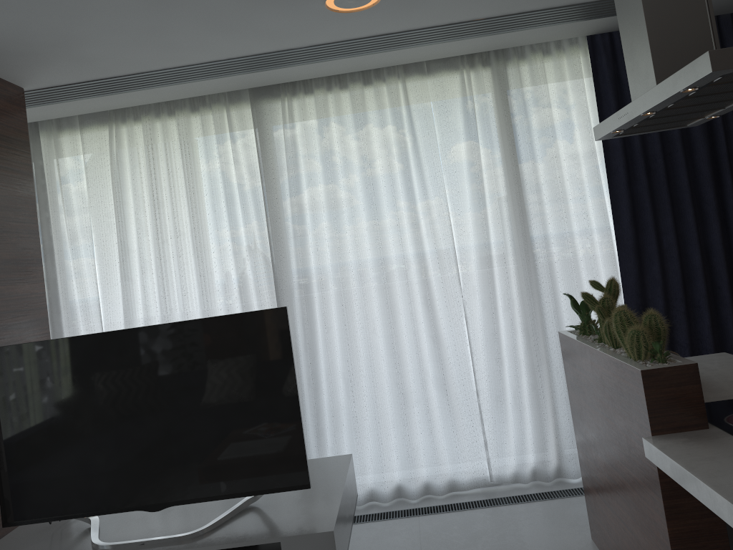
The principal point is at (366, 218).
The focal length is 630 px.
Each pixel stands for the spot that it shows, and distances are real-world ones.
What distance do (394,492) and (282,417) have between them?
1603 millimetres

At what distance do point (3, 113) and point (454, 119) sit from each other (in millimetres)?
2415

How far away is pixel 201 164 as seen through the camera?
13.0 ft

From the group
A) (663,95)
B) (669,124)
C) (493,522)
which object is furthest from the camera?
(493,522)

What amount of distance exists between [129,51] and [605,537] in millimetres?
3033

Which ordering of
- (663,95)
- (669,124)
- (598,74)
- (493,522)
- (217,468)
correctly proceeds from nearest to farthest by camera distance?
(663,95)
(217,468)
(669,124)
(493,522)
(598,74)

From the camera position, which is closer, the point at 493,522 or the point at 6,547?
the point at 6,547

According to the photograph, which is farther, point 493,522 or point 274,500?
point 493,522

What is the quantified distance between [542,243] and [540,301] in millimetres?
345

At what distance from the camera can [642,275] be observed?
3.67 meters

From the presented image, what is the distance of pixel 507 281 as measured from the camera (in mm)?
3736

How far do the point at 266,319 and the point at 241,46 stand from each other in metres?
1.41

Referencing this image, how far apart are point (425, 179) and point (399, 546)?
199cm

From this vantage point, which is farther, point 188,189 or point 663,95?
point 188,189

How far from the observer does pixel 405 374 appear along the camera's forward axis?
3745 millimetres

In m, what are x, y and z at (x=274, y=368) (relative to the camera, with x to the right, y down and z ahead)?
(-0.36, 0.58, 2.47)

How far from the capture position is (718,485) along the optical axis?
5.05 feet

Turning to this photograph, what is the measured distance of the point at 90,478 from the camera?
2.48 metres

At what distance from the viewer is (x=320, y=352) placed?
381 centimetres

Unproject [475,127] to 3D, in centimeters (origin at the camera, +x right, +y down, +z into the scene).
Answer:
(65, -54, 376)

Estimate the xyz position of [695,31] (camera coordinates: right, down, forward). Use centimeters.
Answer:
(120, -68, 231)

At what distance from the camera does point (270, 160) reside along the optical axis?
386 centimetres

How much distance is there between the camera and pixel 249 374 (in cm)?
247
